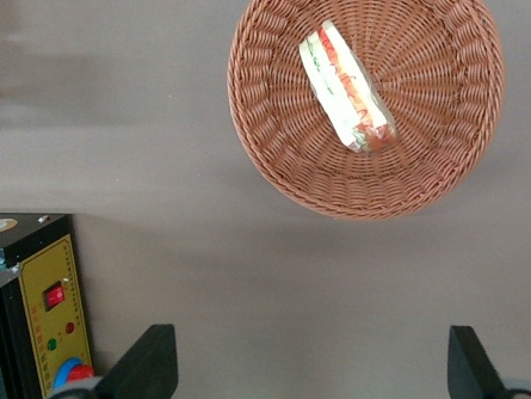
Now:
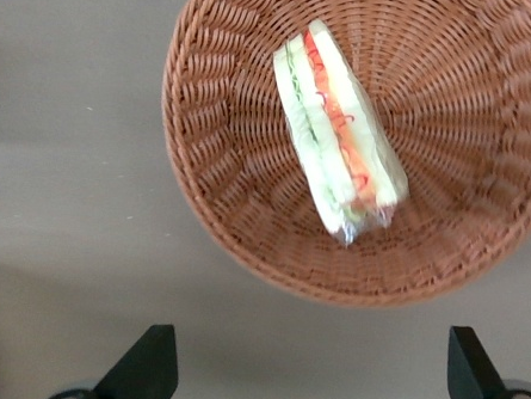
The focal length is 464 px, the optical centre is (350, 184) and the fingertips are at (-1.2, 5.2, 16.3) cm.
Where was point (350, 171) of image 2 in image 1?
[356, 108]
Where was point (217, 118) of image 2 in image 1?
[262, 93]
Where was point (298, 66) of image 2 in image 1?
[317, 50]
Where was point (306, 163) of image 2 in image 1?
[327, 108]
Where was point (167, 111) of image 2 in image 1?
[231, 87]
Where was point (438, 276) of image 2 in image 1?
[422, 192]
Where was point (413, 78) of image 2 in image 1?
[394, 55]
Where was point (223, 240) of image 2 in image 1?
[271, 176]
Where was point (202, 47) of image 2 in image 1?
[252, 43]
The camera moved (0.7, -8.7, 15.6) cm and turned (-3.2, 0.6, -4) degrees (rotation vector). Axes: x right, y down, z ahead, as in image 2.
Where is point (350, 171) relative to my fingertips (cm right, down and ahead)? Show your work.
In image 1: (356, 108)
Lens distortion: small
Corrected for the turn = (356, 108) rotated by (3.2, -0.6, 4) degrees = (357, 82)
Disparity in y = 82 − 171 = -89 px
Pixels from centre = 82 − 184 = -102 px
Depth = (focal length × move down − pixels from centre × move ahead) ÷ disparity = (464 × (-8.7) − (-102) × 15.6) ÷ (-89) = (-4036.8 − (-1591.2)) ÷ (-89) = -2445.6 ÷ (-89) = 27.5 cm
Right of the camera = (x − centre x) × depth ÷ focal length = (350 − 350) × 27.5 ÷ 464 = 0.0 cm
Down from the camera = (y − centre y) × depth ÷ focal length = (171 − 184) × 27.5 ÷ 464 = -0.8 cm
Offset = (right, down, depth) − fingertips = (0.0, -0.8, 27.5) − (-1.2, 5.2, 16.3) = (1.2, -6.0, 11.2) cm
Would closing now pinch that exact spot? no
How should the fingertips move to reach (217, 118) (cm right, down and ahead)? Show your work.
In image 1: (262, 93)
Lens distortion: small
Corrected for the turn = (262, 93) rotated by (3.2, -0.6, 4) degrees = (263, 59)
Disparity in y = 59 − 118 = -59 px
Pixels from centre = 59 − 184 = -125 px
Depth = (focal length × move down − pixels from centre × move ahead) ÷ disparity = (464 × (-8.7) − (-125) × 15.6) ÷ (-59) = (-4036.8 − (-1950)) ÷ (-59) = -2086.8 ÷ (-59) = 35.4 cm
Right of the camera = (x − centre x) × depth ÷ focal length = (217 − 350) × 35.4 ÷ 464 = -10.1 cm
Down from the camera = (y − centre y) × depth ÷ focal length = (118 − 184) × 35.4 ÷ 464 = -5.0 cm
Offset = (right, down, depth) − fingertips = (-10.1, -5.0, 35.4) − (-1.2, 5.2, 16.3) = (-8.9, -10.2, 19.1) cm
Would closing now pinch that exact spot? no
